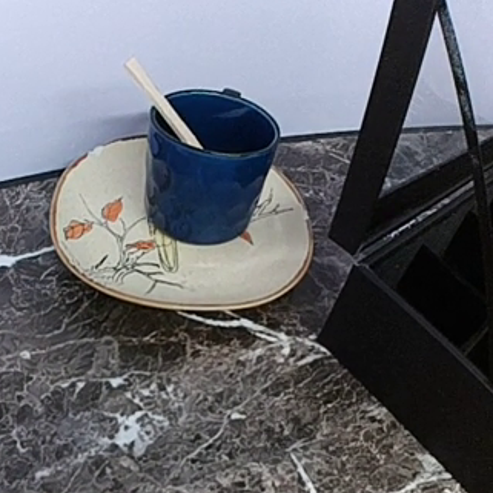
Q: Is the breadth of the dark blue mug smaller than 7 inches?
A: yes
Q: Depth reading at the wooden stick?
A: About 12.9 inches.
Q: How far is the dark blue mug from me, looking through this camera?
A: I'd estimate 13.4 inches.
Q: Range to the painted plate?
A: 14.9 inches, roughly.
